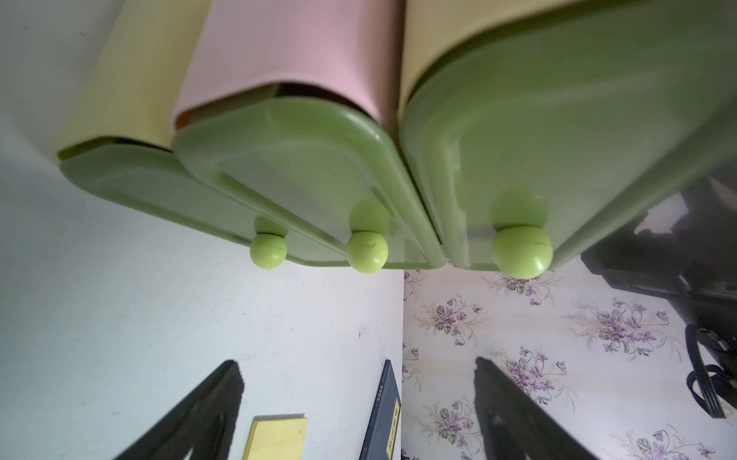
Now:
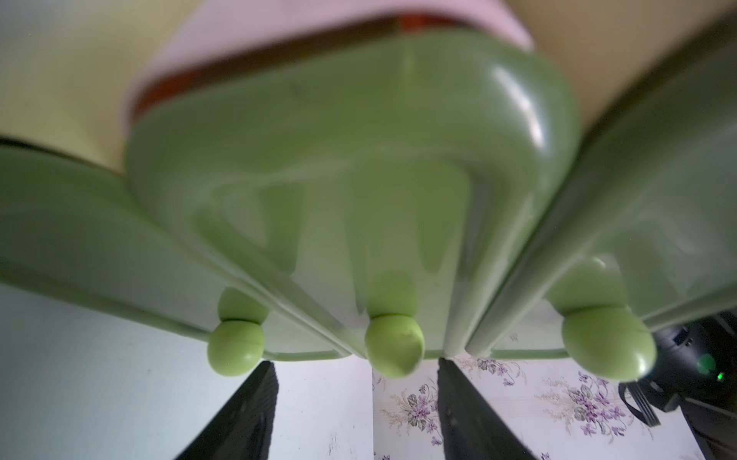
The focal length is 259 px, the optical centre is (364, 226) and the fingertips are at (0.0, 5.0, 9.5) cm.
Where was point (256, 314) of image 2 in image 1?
[279, 231]
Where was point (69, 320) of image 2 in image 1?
[170, 228]
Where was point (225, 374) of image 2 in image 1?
[260, 267]
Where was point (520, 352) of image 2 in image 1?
[486, 265]
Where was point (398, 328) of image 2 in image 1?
[365, 240]
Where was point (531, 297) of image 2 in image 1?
[451, 219]
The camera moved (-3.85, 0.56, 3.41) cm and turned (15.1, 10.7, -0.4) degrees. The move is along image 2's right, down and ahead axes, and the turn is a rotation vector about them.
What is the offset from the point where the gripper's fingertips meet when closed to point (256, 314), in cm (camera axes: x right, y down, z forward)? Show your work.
Match in image 1: (279, 231)
Lens distortion: small
With the camera's turn undone = (279, 231) rotated by (-15.1, -10.7, 0.4) degrees = (215, 304)
Parallax in x = 215 - 256 = -41 px
Pixels from centre = 215 - 364 = -149 px
Depth = (focal length * move right - pixels from centre * move ahead) / parallax = (259 * (-3.85) - (-149) * 3.41) / (-41) = (-997.15 - (-508.09)) / (-41) = -489.06 / (-41) = 11.9 cm
Right of the camera ~ -5.0 cm
Down from the camera ~ 3.8 cm
Offset = (right, down, depth) - fingertips = (-5.0, 3.8, 11.9) - (0.0, 5.0, 9.5) = (-5.0, -1.2, 2.4) cm
Between the fingers? no
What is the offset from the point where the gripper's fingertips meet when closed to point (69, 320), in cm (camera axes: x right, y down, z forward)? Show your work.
Match in image 1: (170, 228)
Lens distortion: small, but non-square pixels can throw off triangulation
Depth ~ 9.4 cm
Right of the camera ~ -10.8 cm
Down from the camera ~ 3.2 cm
Offset = (right, down, depth) - fingertips = (-10.8, 3.2, 9.4) - (0.0, 5.0, 9.5) = (-10.8, -1.8, -0.1) cm
Between the fingers? no
